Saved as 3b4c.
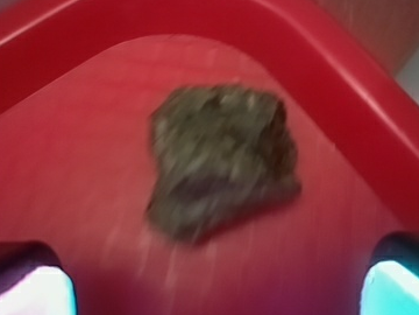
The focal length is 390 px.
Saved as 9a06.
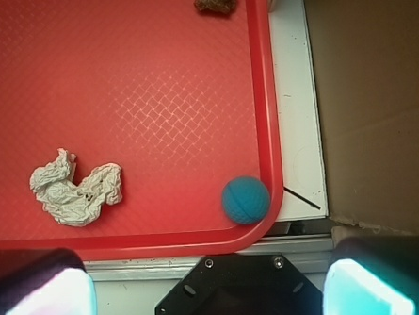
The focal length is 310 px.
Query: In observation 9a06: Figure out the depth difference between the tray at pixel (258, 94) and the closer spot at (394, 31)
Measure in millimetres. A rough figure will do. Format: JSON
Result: {"result_mm": 113}
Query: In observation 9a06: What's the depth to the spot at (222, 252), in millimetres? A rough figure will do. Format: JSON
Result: {"result_mm": 274}
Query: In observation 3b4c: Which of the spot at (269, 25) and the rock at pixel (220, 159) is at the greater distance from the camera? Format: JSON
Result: {"result": "spot at (269, 25)"}
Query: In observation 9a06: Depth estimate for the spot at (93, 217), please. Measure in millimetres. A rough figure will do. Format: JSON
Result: {"result_mm": 275}
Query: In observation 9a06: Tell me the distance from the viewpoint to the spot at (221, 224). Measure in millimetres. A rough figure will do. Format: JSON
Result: {"result_mm": 286}
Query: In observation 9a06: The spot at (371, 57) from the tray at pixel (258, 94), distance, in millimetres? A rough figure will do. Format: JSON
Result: {"result_mm": 107}
